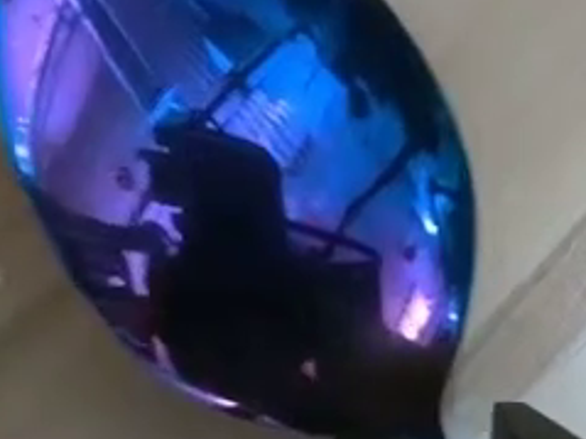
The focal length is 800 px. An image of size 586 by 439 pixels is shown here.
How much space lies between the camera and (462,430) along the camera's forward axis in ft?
0.354

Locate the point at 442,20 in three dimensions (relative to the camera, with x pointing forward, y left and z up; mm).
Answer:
(94, -18, 23)

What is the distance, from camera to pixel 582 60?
102 mm

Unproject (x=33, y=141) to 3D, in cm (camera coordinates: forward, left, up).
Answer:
(7.8, 2.4, 0.7)

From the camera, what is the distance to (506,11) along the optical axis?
0.318ft

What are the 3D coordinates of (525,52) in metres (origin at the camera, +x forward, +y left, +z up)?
(0.099, -0.029, 0.021)

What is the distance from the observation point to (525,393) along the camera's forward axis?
11.1 centimetres

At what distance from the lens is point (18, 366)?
0.084 metres

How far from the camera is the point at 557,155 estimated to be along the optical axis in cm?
10.4

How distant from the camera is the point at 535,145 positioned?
103 mm

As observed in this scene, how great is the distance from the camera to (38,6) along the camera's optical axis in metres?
0.077

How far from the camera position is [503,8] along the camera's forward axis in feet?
0.318
